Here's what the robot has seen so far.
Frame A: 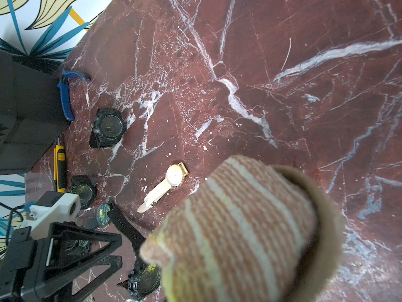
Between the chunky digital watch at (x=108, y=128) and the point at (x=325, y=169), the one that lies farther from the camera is the chunky digital watch at (x=108, y=128).
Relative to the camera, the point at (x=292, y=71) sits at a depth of 0.19 m.
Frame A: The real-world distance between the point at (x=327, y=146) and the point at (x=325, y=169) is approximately 0.02 m.
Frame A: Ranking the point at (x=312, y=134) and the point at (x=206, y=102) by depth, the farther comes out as the point at (x=206, y=102).
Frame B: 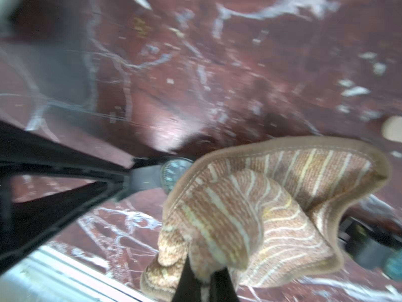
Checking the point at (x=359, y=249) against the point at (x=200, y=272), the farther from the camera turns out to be the point at (x=359, y=249).
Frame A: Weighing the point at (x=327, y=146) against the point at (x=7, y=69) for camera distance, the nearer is the point at (x=327, y=146).
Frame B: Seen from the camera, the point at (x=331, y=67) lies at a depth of 0.10 m.
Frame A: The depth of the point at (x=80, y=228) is 0.21 m.
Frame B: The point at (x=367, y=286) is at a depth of 0.16 m.
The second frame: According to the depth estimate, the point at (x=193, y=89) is 0.12 m from the camera.
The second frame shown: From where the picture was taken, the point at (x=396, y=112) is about 0.10 m away.
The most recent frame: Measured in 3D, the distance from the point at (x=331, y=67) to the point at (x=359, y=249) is 0.12 m.
